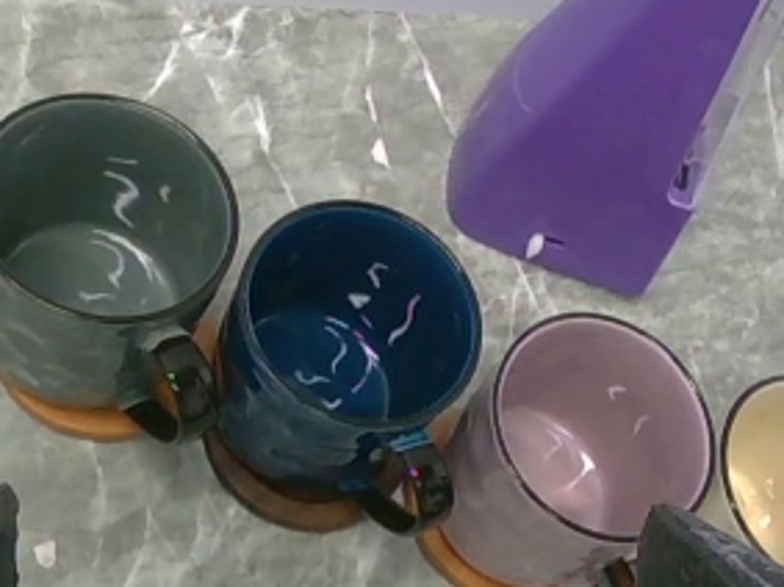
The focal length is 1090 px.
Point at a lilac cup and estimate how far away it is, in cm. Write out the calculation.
Position in the image: (588, 430)
Edge pixels: (492, 577), (663, 346)
Size in the image = sqrt((663 - 492)^2 + (577 - 346)^2) = 287 px
Physical size: about 11.3 cm
Depth = focal length * physical size / size in the image = 1090 * 11.3 / 287 = 42.9 cm
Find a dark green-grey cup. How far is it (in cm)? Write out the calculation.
Position in the image: (98, 200)
Edge pixels: (78, 408), (115, 97)
Size in the image = sqrt((115 - 78)^2 + (408 - 97)^2) = 313 px
Physical size: about 11.4 cm
Depth = focal length * physical size / size in the image = 1090 * 11.4 / 313 = 39.7 cm
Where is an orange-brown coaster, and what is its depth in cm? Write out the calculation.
Position in the image: (300, 513)
Edge pixels: (210, 458), (342, 527)
Size in the image = sqrt((342 - 210)^2 + (527 - 458)^2) = 149 px
Physical size: about 6.0 cm
Depth = focal length * physical size / size in the image = 1090 * 6.0 / 149 = 43.9 cm
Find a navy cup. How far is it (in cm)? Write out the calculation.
Position in the image: (350, 344)
Edge pixels: (321, 499), (376, 205)
Size in the image = sqrt((376 - 321)^2 + (499 - 205)^2) = 299 px
Physical size: about 11.7 cm
Depth = focal length * physical size / size in the image = 1090 * 11.7 / 299 = 42.7 cm
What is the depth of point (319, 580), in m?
0.435
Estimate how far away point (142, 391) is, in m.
0.401
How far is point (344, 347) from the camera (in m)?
0.447
